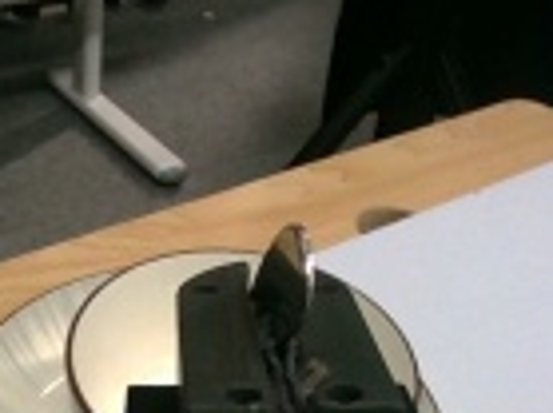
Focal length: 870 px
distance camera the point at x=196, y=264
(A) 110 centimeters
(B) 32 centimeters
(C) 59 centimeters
(B)
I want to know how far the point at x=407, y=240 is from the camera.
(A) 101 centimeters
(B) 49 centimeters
(B)
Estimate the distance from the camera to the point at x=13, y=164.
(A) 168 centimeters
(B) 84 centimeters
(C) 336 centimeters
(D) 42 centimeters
(A)
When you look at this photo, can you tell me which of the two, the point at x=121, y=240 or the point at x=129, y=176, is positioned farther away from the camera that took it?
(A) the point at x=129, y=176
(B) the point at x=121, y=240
(A)
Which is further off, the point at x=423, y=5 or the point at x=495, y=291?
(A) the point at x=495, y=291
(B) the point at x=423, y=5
(B)
